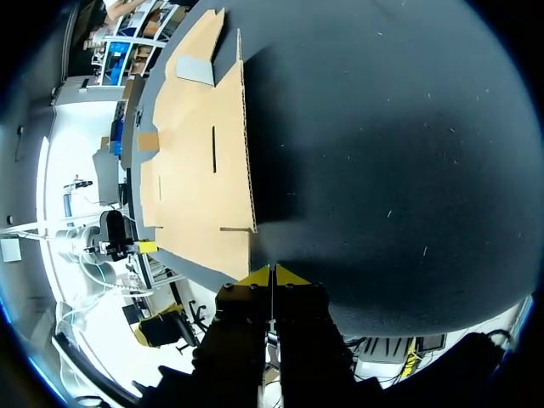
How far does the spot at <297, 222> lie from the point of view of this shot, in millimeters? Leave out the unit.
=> 101
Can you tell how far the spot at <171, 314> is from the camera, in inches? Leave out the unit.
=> 70.4
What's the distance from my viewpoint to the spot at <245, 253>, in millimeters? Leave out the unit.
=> 125
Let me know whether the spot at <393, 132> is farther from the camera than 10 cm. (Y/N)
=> N
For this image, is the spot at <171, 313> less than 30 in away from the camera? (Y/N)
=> N
